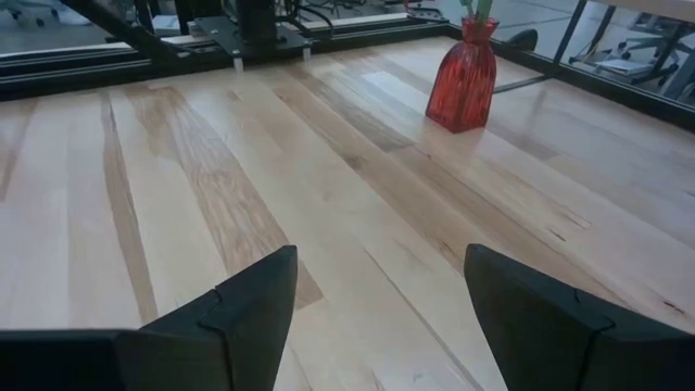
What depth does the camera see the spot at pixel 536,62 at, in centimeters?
54.7
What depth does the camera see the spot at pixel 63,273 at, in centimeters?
22.2
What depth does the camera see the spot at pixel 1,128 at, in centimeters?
35.0
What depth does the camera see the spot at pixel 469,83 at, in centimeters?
36.3
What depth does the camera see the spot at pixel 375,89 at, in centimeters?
46.5
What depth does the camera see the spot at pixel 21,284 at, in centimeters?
21.5
